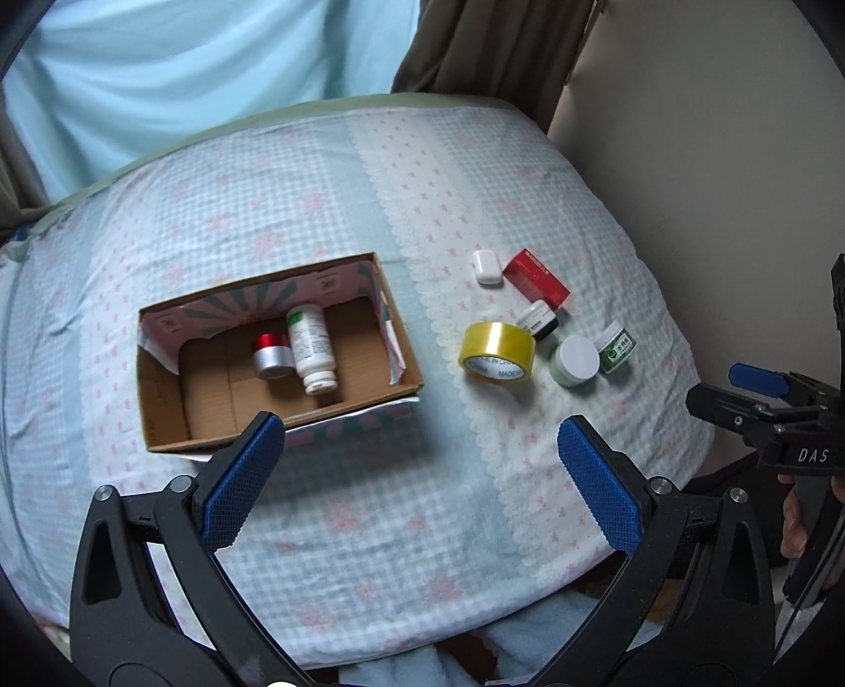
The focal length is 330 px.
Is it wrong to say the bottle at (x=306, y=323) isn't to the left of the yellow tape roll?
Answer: yes
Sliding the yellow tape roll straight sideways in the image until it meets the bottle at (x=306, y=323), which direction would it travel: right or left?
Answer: left
